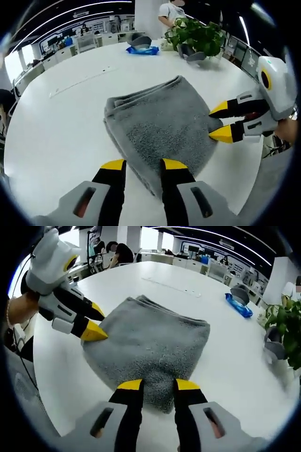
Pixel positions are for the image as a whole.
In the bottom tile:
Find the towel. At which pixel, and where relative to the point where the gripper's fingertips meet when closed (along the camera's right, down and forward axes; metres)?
[148, 344], offset (-0.022, -0.044, 0.013)

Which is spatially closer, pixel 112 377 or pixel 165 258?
pixel 112 377

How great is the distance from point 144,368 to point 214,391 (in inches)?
5.08

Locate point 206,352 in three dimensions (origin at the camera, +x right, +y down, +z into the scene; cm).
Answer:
(10.4, 3.4, 18.1)

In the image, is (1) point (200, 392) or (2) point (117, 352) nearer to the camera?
(1) point (200, 392)

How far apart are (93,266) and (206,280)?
220.7 cm

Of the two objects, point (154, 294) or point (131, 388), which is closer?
point (131, 388)

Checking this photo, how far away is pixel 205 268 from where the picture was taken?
1.886m

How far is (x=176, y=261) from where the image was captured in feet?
6.857

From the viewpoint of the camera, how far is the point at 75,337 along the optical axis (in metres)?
0.179

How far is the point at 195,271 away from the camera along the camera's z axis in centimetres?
197.7

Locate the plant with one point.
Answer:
[286,329]

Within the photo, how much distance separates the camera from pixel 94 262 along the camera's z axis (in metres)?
1.380

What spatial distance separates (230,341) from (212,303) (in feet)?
0.601

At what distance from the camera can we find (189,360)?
0.405 feet

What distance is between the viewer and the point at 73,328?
10.5cm

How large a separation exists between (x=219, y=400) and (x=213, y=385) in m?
0.031

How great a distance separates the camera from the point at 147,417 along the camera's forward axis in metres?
0.103

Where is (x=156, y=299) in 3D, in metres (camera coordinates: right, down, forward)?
(0.004, -0.115, 0.297)

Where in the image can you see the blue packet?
(239, 305)
